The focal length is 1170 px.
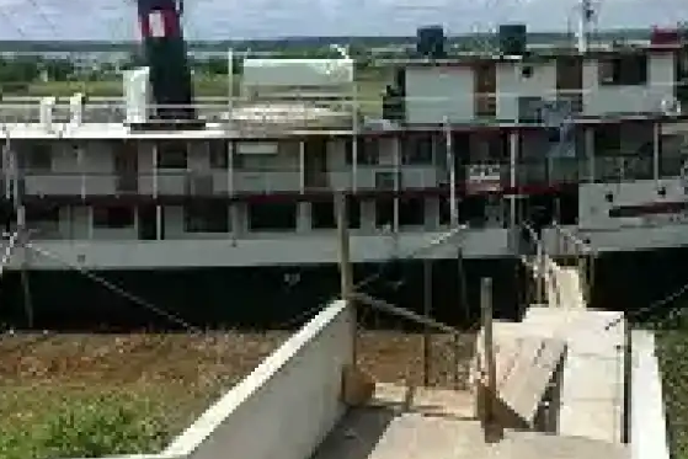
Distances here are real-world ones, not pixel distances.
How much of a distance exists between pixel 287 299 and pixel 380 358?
3235 mm

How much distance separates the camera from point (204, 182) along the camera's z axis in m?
22.8

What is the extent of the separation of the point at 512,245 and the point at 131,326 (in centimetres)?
744

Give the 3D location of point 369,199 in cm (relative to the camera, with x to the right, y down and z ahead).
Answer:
(50, -57, 2265)

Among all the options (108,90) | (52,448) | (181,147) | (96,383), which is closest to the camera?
(52,448)

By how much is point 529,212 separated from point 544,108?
6.67 feet

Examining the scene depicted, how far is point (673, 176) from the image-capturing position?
75.9ft

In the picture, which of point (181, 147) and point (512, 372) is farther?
point (181, 147)

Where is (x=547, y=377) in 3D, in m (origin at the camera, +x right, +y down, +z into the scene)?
(1.94, 1.41, 11.35)

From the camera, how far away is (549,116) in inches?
892

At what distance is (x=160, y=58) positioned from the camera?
25208 mm

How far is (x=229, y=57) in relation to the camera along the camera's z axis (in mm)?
23475

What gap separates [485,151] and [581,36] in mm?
3353

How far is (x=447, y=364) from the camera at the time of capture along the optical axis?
18373 millimetres

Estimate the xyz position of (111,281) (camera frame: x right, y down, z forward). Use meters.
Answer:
(-4.46, 0.99, 22.45)

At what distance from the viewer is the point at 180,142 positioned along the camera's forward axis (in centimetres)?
2252

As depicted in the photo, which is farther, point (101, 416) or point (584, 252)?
point (584, 252)

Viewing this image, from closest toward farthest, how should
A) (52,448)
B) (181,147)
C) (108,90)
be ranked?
1. (52,448)
2. (181,147)
3. (108,90)

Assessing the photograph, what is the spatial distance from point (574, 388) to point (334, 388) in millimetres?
3000

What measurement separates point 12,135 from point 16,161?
61 centimetres

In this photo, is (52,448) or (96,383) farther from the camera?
(96,383)

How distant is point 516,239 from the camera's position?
880 inches

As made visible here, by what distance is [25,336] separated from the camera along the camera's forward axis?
72.4 ft
